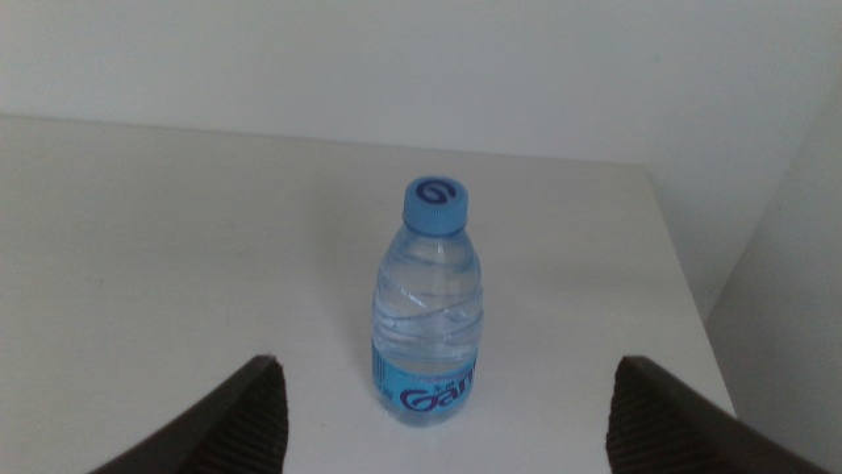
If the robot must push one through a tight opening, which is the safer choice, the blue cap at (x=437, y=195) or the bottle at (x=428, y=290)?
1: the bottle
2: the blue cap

2: the blue cap

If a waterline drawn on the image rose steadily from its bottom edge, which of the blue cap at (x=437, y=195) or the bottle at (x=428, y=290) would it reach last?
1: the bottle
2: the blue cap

2: the blue cap

